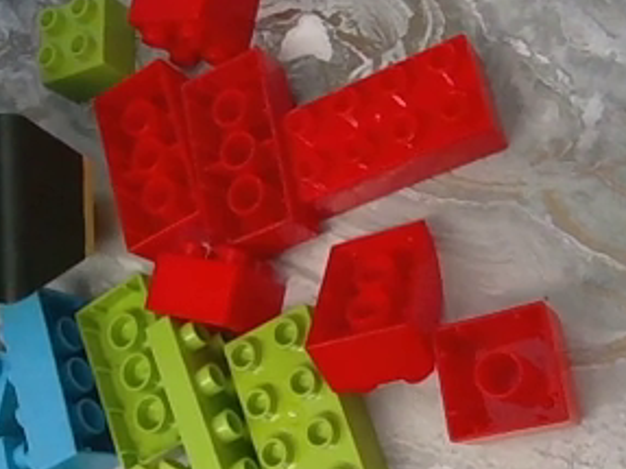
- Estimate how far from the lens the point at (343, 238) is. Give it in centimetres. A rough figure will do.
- 28 centimetres.
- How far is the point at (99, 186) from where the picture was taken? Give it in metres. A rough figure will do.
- 0.34 metres.
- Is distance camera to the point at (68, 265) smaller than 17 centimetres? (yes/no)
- No.
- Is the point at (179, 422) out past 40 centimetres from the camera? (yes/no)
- No.
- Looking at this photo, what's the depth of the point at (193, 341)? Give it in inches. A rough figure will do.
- 10 inches.
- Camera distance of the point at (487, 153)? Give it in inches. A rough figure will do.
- 10 inches.
